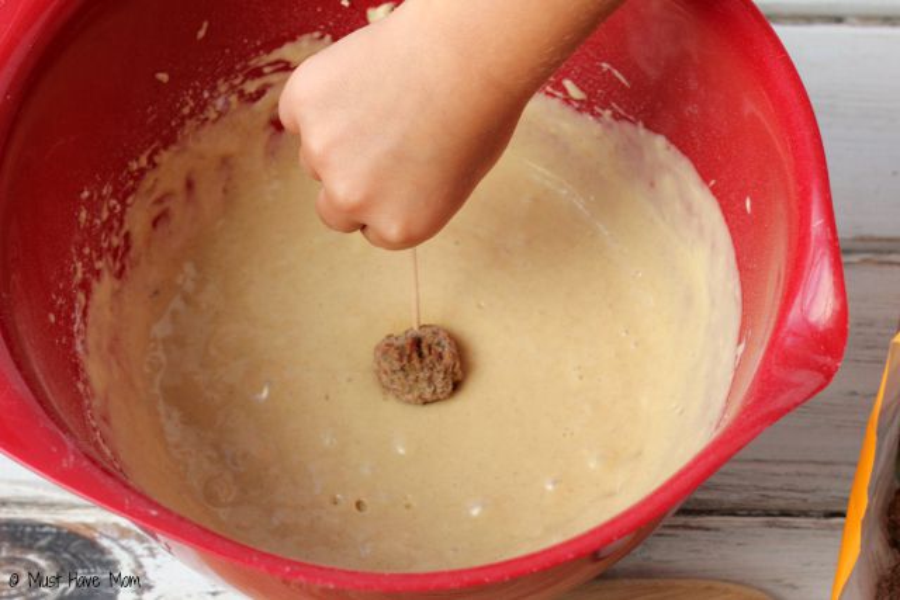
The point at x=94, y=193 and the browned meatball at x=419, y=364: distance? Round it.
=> 11cm.
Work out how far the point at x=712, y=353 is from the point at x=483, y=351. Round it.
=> 8cm.
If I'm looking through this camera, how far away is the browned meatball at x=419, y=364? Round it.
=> 53cm.
